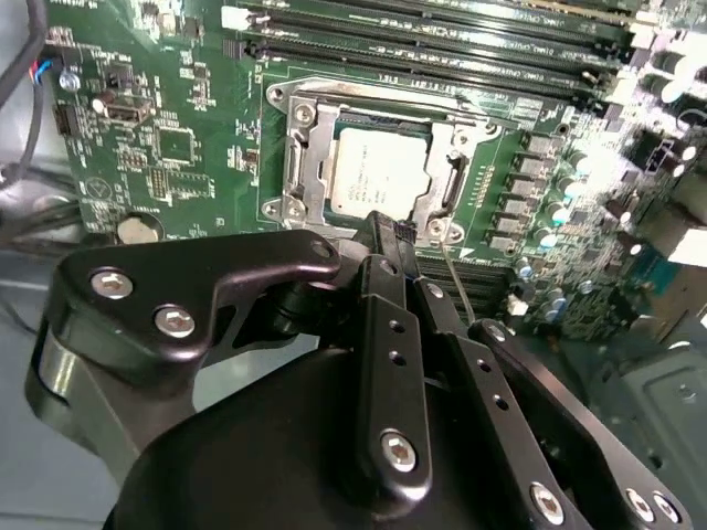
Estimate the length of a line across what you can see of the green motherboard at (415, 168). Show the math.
True size ≈ 28.3 cm
Edge pixels: (72, 168), (688, 168)
Size in the image = 688 − 72 = 616 px
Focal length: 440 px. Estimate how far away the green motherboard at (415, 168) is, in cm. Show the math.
Distance = focal length × true size ÷ size in the image = 440 × 28.3 ÷ 616 = 20.2 cm
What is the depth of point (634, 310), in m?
0.227
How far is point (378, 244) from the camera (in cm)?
13.6
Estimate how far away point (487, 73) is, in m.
0.177
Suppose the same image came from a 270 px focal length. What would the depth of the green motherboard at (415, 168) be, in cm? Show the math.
Distance = focal length × true size ÷ size in the image = 270 × 28.3 ÷ 616 = 12.4 cm
